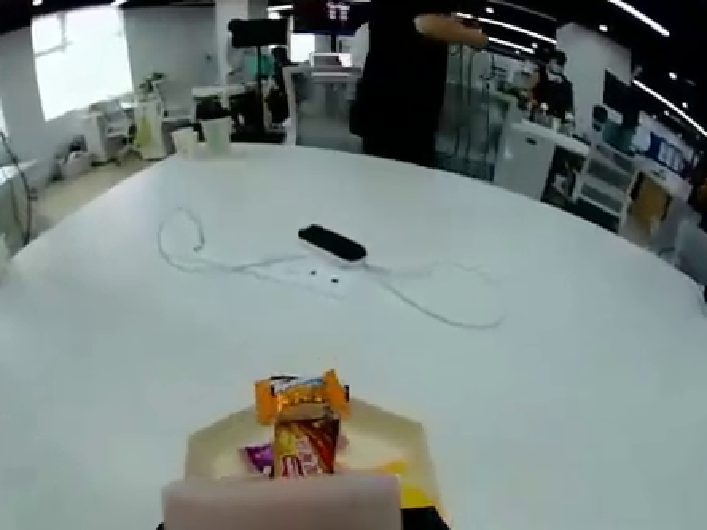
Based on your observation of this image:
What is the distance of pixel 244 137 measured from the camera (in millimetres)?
3481

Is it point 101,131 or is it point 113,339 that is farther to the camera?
point 101,131

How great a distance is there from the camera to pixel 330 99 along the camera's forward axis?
1.51m

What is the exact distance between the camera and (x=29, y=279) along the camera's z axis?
16.16 inches

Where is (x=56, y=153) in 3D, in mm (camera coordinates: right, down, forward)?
(-3790, -1730, 3010)

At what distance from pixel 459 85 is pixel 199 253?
54.37 inches

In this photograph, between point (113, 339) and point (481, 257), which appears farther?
point (481, 257)

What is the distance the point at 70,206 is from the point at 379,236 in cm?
335.0

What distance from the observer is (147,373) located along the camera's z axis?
298mm

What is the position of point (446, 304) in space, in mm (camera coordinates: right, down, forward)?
(124, 49, 433)

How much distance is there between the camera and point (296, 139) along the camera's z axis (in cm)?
161.9

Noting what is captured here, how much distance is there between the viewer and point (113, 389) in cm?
27.3

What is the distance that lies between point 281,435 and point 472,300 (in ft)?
1.26

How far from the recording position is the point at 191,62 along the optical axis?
178.85 inches

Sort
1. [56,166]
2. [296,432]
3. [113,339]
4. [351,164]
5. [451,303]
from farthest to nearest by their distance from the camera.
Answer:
[56,166] → [351,164] → [451,303] → [113,339] → [296,432]

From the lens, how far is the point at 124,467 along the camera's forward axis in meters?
0.21

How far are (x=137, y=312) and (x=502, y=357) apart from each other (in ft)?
1.52

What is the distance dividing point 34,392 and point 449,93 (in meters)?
1.69

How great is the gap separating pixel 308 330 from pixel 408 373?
12.2 cm

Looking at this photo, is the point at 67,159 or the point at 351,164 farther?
the point at 67,159

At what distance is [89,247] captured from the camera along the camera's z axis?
0.50m

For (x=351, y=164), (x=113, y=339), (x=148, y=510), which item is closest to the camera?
(x=148, y=510)

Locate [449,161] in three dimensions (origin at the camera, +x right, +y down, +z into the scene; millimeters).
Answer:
(491, -528, 1600)
